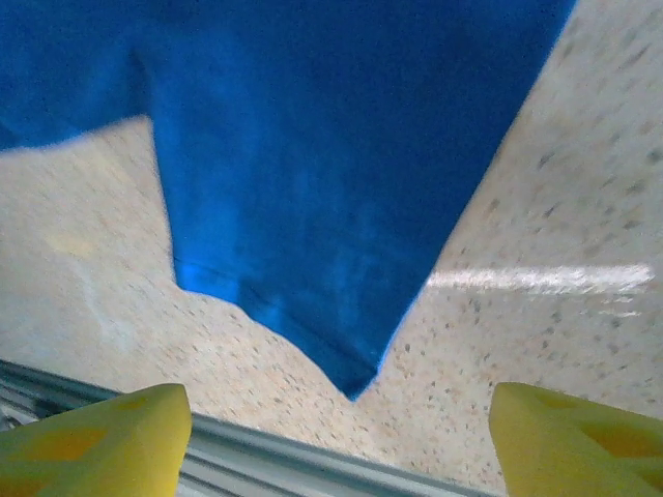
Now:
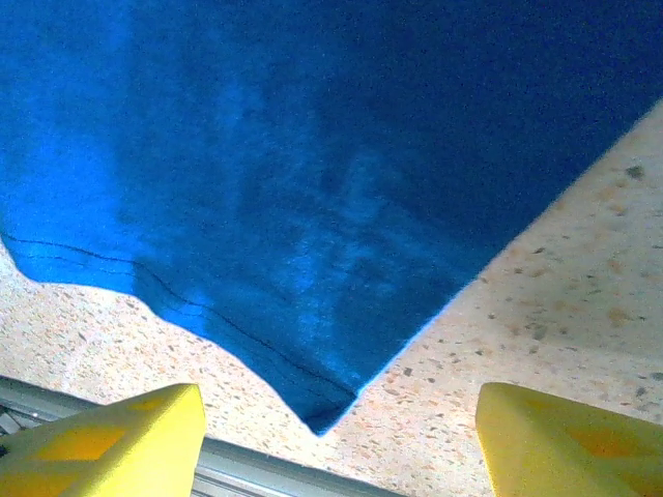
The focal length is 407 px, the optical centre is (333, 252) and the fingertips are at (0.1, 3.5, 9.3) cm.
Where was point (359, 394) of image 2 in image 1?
[378, 370]
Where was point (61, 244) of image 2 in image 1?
[202, 266]
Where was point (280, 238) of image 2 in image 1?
[325, 255]
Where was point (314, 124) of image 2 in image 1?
[342, 189]
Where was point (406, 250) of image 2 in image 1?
[393, 256]
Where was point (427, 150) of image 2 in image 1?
[396, 199]
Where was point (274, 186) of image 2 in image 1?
[322, 224]
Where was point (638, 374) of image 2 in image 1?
[539, 330]
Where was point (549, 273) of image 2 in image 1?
[471, 264]
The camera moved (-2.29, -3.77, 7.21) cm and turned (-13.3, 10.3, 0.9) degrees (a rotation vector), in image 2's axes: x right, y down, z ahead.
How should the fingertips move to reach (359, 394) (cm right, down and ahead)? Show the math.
In image 1: (378, 370)
Lens distortion: small
Without the rotation = (378, 370) rotated by (13.3, -10.3, -0.9) degrees = (305, 272)
Shift in y = 272 - 394 = -122 px
Pixels from centre = 272 - 252 = 20 px
Depth = (focal length * move down - pixels from centre * move ahead) / shift = (407 * (-3.77) - 20 * 7.21) / (-122) = (-1534.39 - 144.2) / (-122) = -1678.59 / (-122) = 13.8 cm
Right of the camera = (x - centre x) * depth / focal length = (359 - 333) * 13.8 / 407 = 0.9 cm
Down from the camera = (y - centre y) * depth / focal length = (394 - 252) * 13.8 / 407 = 4.8 cm
Offset = (right, down, depth) - fingertips = (0.9, 4.8, 13.8) - (0.1, 3.5, 9.3) = (0.8, 1.3, 4.5) cm
Would the fingertips close on that exact spot? no
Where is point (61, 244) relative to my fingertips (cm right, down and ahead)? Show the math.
In image 1: (202, 266)
Lens distortion: small
Without the rotation = (202, 266) rotated by (13.3, -10.3, -0.9) degrees = (111, 170)
Shift in y = 170 - 244 = -74 px
Pixels from centre = 170 - 252 = -82 px
Depth = (focal length * move down - pixels from centre * move ahead) / shift = (407 * (-3.77) - (-82) * 7.21) / (-74) = (-1534.39 - (-591.22)) / (-74) = -943.17 / (-74) = 12.7 cm
Right of the camera = (x - centre x) * depth / focal length = (61 - 333) * 12.7 / 407 = -8.5 cm
Down from the camera = (y - centre y) * depth / focal length = (244 - 252) * 12.7 / 407 = -0.2 cm
Offset = (right, down, depth) - fingertips = (-8.5, -0.2, 12.7) - (0.1, 3.5, 9.3) = (-8.6, -3.7, 3.4) cm
Would the fingertips close on that exact spot? no
